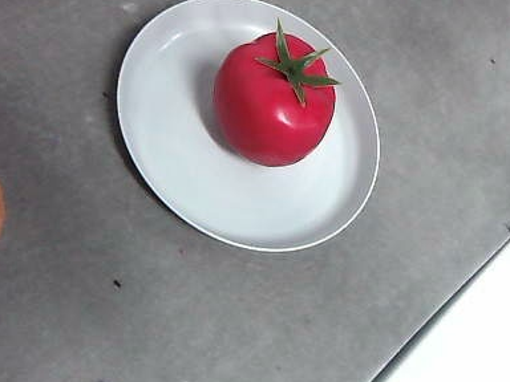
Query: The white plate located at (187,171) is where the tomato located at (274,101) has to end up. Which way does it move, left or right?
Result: left
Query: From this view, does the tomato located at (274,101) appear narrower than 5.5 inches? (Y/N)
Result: Y
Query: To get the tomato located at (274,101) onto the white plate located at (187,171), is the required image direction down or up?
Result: down
